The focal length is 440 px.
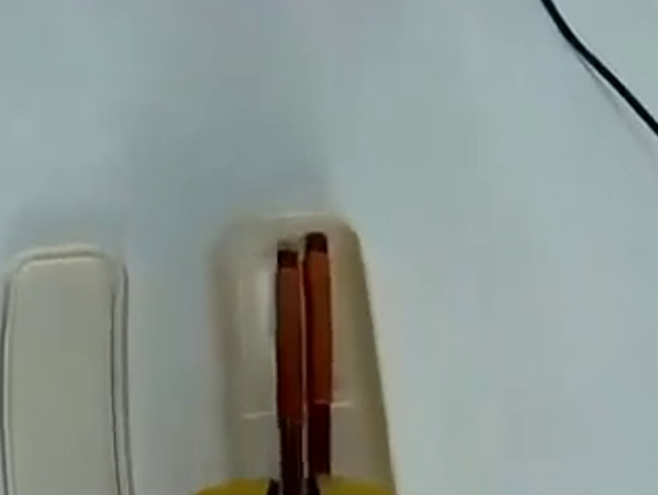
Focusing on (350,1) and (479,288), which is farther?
(350,1)

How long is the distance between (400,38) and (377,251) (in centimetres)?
13.5

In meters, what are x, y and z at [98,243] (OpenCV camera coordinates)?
(-0.092, -0.003, 0.159)

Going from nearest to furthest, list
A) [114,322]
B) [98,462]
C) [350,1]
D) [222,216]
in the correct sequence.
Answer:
[98,462] < [114,322] < [222,216] < [350,1]

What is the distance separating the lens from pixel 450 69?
0.225 metres

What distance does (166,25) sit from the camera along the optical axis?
0.693ft

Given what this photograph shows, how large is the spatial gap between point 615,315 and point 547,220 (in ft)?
0.197

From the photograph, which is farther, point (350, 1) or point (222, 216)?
point (350, 1)

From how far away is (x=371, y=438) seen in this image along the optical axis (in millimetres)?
144

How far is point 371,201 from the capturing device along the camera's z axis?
18.4cm

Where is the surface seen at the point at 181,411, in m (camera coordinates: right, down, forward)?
(-0.052, 0.058, 0.140)

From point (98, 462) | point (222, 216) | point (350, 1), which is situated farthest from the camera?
point (350, 1)

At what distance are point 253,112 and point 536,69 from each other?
0.600 feet

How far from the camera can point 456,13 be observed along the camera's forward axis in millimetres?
250

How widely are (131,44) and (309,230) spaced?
14.7 centimetres

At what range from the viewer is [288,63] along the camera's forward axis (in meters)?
0.209

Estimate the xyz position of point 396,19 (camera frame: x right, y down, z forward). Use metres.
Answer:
(0.043, -0.137, 0.236)

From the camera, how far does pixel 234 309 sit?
15.5 cm

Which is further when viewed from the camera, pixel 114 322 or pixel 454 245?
pixel 454 245

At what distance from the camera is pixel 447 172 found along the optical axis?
19.6 cm

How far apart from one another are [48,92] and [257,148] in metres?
0.121

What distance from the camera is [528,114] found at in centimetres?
22.2

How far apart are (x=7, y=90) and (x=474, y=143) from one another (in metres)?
0.252
